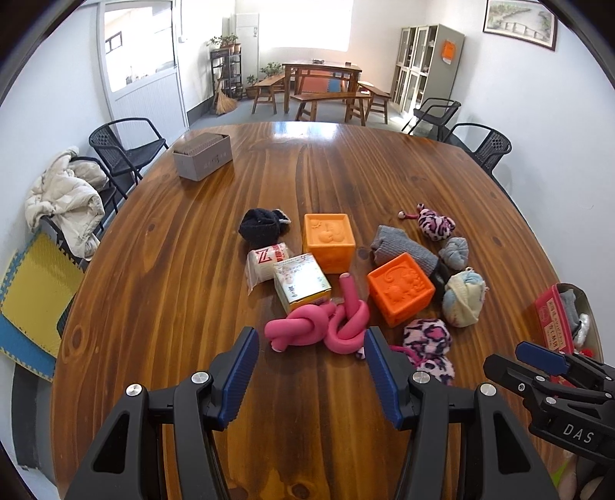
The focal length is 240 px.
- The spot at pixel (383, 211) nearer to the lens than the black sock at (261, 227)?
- no
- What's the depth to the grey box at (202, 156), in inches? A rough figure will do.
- 15 in
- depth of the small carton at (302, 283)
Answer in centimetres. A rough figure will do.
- 23 cm
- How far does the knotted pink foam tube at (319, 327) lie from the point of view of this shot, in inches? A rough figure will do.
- 8 in
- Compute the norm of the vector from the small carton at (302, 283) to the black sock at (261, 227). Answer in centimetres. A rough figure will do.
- 9 cm
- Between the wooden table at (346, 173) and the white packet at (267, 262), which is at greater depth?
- the wooden table
